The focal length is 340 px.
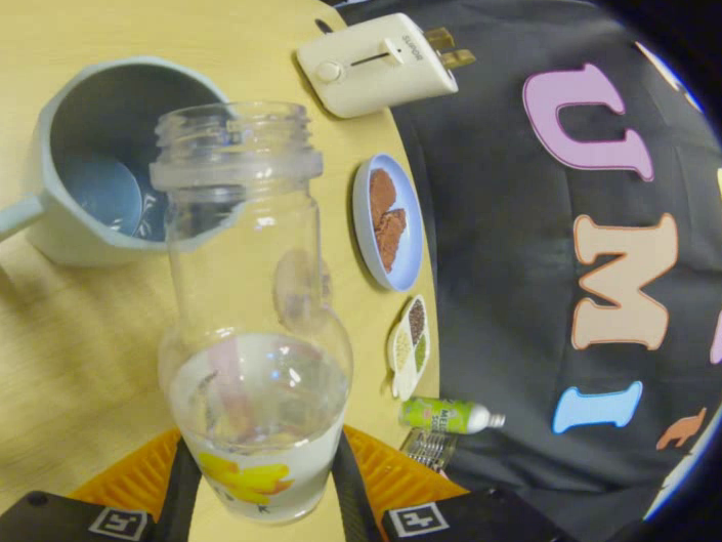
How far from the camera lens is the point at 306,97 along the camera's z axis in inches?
14.79

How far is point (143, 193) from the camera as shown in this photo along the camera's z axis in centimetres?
20.0

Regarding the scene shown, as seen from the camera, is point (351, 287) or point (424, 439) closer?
point (351, 287)

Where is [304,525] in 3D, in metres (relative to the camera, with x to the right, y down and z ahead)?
(-0.048, 0.408, 0.339)

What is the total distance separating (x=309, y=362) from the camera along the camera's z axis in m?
0.090

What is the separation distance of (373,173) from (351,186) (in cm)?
5.7

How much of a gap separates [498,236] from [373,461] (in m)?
0.772

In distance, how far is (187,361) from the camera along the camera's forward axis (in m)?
0.080

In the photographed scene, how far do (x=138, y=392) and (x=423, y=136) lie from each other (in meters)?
0.866

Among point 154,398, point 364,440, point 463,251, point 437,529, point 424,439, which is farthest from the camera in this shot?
point 463,251

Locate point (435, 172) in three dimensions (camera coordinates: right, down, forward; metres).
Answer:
(0.205, -0.288, 0.825)

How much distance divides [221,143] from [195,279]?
39 millimetres

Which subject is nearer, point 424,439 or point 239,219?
point 239,219

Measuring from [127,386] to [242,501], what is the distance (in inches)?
5.78

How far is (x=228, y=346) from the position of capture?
0.263 feet

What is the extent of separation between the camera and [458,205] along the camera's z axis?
2.675ft

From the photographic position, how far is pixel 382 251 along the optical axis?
473 millimetres

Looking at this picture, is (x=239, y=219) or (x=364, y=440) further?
(x=364, y=440)

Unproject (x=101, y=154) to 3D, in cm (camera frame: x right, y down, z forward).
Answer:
(-16.8, -10.0, 16.7)

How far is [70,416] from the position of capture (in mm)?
140

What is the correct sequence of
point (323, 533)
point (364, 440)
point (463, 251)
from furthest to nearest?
1. point (463, 251)
2. point (323, 533)
3. point (364, 440)

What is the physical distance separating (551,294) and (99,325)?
2.804ft

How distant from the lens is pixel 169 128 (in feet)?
0.214
